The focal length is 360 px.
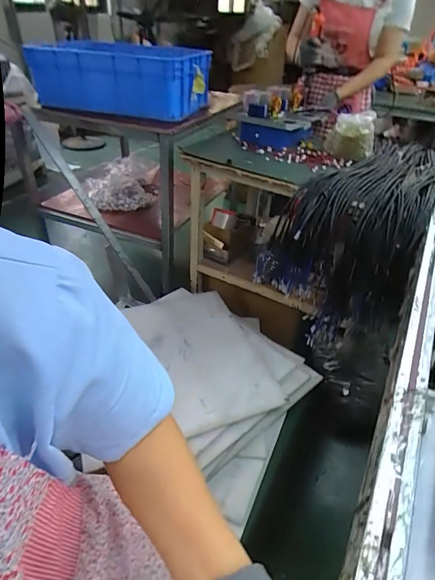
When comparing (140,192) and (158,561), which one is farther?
(140,192)

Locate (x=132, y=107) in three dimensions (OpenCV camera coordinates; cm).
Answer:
(-28.9, -62.3, 124.3)

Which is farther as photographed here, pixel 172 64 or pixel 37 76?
pixel 37 76

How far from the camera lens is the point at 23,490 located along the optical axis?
0.227 meters

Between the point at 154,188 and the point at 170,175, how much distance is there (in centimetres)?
54.7

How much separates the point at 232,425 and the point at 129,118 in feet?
3.437

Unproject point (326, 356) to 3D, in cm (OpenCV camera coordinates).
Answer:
(40.4, 24.5, 134.7)

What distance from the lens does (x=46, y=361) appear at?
0.661ft

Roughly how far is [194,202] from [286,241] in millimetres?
358

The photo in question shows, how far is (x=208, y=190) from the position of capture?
2106mm

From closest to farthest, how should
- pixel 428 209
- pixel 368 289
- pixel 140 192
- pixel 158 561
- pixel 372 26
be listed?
1. pixel 158 561
2. pixel 428 209
3. pixel 368 289
4. pixel 372 26
5. pixel 140 192

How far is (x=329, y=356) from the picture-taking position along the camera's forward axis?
134.7 cm

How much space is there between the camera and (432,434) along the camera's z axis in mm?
452

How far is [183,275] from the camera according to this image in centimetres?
189.9

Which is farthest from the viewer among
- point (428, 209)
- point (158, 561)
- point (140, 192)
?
point (140, 192)

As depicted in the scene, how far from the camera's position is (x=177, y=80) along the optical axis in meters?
1.152

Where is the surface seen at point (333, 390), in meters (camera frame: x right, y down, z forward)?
(0.419, 0.360, 1.313)

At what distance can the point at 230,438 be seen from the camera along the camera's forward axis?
1.040m

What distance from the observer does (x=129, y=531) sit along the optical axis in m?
0.412

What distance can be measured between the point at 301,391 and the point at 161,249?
81.0cm

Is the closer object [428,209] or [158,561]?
[158,561]

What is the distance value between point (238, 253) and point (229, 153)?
1.256 ft

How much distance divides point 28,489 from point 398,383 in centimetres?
46.9
